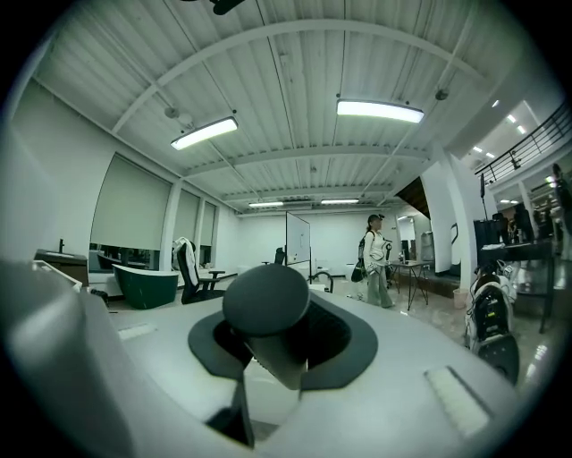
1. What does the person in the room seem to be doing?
Standing near a table
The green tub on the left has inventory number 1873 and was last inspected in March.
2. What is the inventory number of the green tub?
The green tub's inventory number is 1873.
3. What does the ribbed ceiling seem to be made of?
The ceiling seems to be made of corrugated metal.
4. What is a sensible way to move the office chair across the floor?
Roll it by its backrest
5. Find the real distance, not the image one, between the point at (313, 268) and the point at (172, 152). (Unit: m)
approx. 5.27 metres
